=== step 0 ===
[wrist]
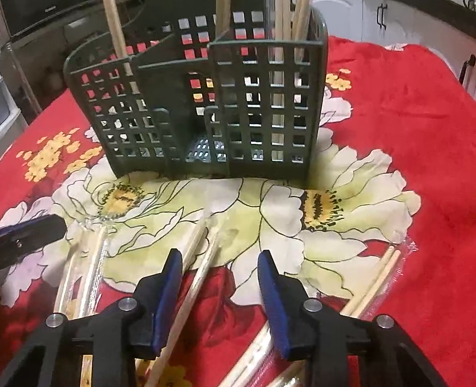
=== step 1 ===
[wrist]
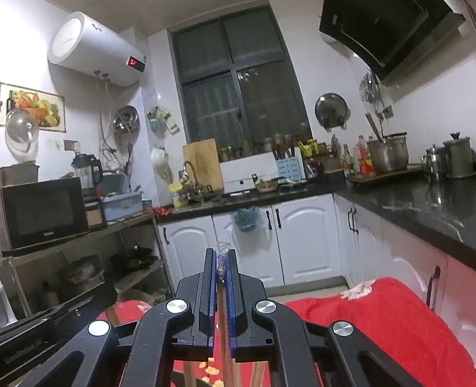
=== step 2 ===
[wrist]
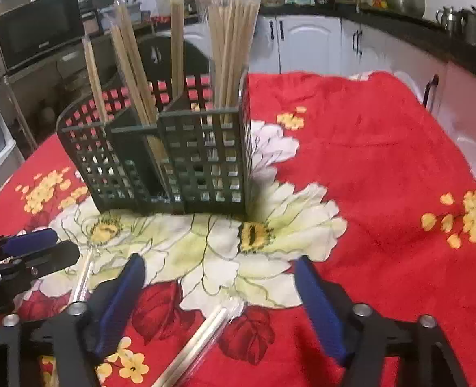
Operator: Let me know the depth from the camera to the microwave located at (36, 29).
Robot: 22.3in
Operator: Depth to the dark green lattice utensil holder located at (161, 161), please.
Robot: 7.8in
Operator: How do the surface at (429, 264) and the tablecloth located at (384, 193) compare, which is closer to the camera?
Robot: The surface at (429, 264)
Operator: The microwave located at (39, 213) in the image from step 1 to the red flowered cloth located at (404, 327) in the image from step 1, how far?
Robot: 47.1in
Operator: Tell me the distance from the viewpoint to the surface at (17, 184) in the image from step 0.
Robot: 8.9in
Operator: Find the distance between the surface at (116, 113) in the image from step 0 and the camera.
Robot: 6.4in
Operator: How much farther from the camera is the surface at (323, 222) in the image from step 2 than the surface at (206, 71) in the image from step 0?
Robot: 3.0in
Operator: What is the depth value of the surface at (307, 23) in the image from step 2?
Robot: 48.0in
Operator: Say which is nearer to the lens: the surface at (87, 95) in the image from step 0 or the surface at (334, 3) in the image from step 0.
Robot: The surface at (87, 95) in the image from step 0
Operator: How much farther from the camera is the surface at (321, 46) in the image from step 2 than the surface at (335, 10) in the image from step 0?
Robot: 8.1in
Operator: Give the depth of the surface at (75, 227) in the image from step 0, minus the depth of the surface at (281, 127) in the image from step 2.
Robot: -6.3in
